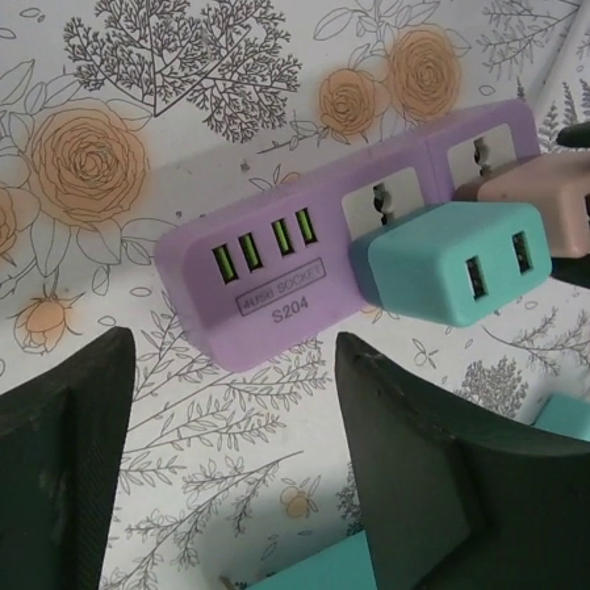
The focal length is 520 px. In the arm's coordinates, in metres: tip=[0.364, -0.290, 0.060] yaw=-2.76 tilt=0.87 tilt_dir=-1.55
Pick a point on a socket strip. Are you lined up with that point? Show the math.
Socket strip: at (255, 273)
Where the gripper would land if it went straight down: (212, 330)
Gap right in the image ≈ 0.015 m
Gap up in the image ≈ 0.018 m
Image right, in the arm's axes = (cos(yaw), sin(yaw)) = (cos(-2.76), sin(-2.76)) = (-0.928, -0.372)
Image up, in the arm's axes = (-sin(yaw), cos(yaw)) = (0.372, -0.928)
Move = gap right × image right + gap up × image up = 0.015 × (-0.928, -0.372) + 0.018 × (0.372, -0.928) = (-0.007, -0.022) m
Target = tip + move = (0.364, -0.290) + (-0.007, -0.022) = (0.357, -0.312) m
Length of the move = √((-0.007)² + (-0.022)²) = 0.023 m
Lined up (within 0.02 m)? 0.023 ≥ 0.02, so no
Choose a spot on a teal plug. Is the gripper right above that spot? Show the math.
Teal plug: at (448, 264)
Where the gripper would land if it went straight down: (212, 330)
Gap right in the image ≈ 0.052 m
Gap up in the image ≈ 0.022 m
Image right, in the arm's axes = (cos(yaw), sin(yaw)) = (cos(-2.76), sin(-2.76)) = (-0.928, -0.372)
Image up, in the arm's axes = (-sin(yaw), cos(yaw)) = (0.372, -0.928)
Move = gap right × image right + gap up × image up = 0.052 × (-0.928, -0.372) + 0.022 × (0.372, -0.928) = (-0.040, -0.040) m
Target = tip + move = (0.364, -0.290) + (-0.040, -0.040) = (0.324, -0.330) m
Length of the move = √((-0.040)² + (-0.040)²) = 0.057 m
Lined up (within 0.02 m)? 0.057 ≥ 0.02, so no
